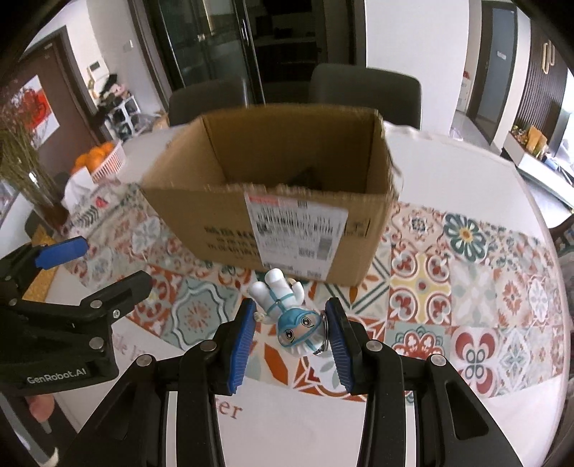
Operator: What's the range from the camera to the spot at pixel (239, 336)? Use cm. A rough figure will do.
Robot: about 8 cm
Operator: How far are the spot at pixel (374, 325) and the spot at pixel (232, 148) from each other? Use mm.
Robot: about 301 mm
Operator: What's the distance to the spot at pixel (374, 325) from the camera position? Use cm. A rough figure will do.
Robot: about 23 cm
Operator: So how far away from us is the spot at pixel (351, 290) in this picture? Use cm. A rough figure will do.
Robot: about 26 cm
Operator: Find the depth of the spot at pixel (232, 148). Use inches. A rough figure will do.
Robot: about 11 in
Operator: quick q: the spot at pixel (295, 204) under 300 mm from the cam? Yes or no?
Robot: yes
